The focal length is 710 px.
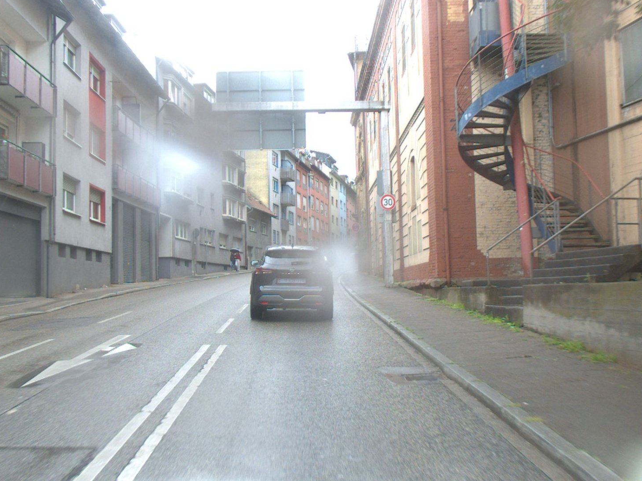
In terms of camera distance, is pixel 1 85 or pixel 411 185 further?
pixel 411 185

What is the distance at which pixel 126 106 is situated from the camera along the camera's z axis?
128 feet

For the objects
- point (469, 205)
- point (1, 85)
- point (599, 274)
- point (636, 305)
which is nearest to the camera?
point (636, 305)

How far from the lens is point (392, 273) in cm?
3074

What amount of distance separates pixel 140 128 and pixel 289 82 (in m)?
13.7

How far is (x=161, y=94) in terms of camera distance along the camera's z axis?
135 ft

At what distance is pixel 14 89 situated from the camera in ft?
71.6

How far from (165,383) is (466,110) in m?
13.8

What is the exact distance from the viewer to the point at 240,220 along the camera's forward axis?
208ft

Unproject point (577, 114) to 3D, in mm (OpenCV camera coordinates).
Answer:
(6691, -3135, 18746)

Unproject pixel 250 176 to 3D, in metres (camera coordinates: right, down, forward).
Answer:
(-7.51, -6.47, 75.88)

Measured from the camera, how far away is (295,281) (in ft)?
48.0

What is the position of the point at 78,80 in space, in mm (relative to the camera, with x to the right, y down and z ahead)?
(-9927, -6244, 28983)

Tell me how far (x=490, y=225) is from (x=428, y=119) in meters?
3.47

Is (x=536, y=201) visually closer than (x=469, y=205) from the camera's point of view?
Yes

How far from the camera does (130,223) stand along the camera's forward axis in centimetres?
3760

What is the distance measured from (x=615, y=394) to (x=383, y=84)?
90.2 feet

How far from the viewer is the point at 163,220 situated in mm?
44689

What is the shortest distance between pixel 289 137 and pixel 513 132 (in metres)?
11.9

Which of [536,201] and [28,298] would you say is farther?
[28,298]

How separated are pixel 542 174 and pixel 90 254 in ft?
65.3

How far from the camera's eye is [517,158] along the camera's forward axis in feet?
57.4

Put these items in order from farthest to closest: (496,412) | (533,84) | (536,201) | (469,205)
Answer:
1. (469,205)
2. (536,201)
3. (533,84)
4. (496,412)
